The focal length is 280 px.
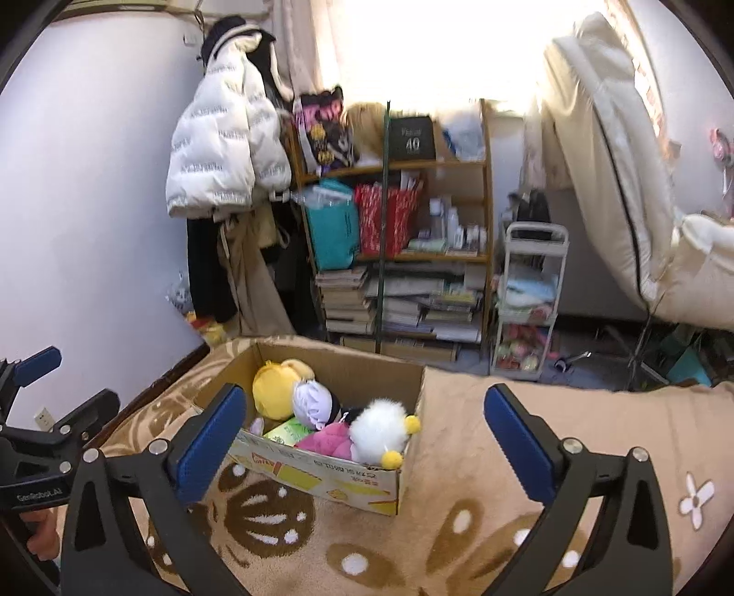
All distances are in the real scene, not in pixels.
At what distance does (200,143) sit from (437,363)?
116.5cm

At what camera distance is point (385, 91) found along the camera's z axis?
86.5cm

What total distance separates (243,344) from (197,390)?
18.0 cm

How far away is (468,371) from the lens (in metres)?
1.02

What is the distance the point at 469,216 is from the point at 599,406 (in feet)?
2.99

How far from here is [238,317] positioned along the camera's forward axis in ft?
3.72

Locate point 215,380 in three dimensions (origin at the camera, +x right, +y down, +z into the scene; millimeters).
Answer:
(-187, 95, 310)

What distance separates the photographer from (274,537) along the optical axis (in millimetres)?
223

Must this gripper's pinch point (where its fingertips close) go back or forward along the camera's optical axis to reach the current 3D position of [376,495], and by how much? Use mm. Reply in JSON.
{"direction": "forward", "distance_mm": 93}

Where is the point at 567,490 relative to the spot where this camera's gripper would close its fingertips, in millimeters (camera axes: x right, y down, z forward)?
(48, 9, -85)

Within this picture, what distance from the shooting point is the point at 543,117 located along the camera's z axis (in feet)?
2.32

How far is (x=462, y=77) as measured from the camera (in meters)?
0.74

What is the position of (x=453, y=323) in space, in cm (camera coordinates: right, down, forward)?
(34.3, 7.4, 107.5)

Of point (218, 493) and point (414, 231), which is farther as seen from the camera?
point (414, 231)

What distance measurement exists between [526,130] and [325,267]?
37.19 inches

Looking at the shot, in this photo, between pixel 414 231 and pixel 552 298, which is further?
pixel 414 231

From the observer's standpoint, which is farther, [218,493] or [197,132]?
[197,132]

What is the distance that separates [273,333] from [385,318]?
0.50 m

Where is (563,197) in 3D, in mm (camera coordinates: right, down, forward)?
(793, -430, 875)

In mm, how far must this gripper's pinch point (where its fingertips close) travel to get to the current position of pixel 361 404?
259

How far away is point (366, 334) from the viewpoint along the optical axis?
119.3cm

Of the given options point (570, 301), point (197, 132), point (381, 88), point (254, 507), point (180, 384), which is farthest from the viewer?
point (570, 301)

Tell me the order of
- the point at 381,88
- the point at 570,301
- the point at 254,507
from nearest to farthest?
the point at 254,507 → the point at 381,88 → the point at 570,301

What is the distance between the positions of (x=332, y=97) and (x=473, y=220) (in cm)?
72.6

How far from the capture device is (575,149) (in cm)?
56.3

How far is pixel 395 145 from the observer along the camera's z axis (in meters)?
0.83

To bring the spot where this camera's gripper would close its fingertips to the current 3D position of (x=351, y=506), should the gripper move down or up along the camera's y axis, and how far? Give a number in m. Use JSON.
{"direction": "down", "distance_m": 0.187}
